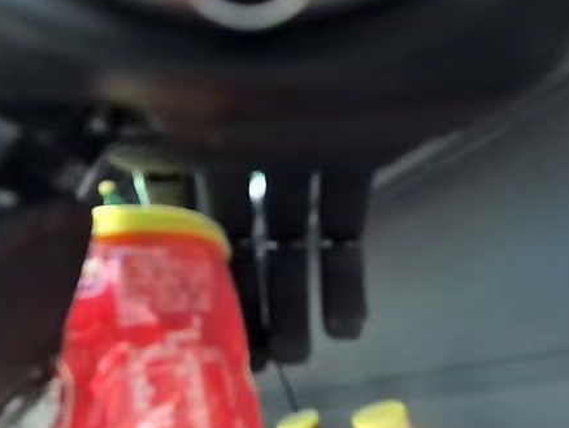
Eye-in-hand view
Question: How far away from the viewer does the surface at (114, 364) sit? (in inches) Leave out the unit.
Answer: 3.1

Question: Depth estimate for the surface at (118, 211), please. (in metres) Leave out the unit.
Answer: 0.094

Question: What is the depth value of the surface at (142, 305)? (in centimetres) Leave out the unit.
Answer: 8.6

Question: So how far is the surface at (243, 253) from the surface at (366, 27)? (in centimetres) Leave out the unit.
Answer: 7.5

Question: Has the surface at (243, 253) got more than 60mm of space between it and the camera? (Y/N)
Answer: Y

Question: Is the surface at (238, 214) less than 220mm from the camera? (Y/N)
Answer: Y

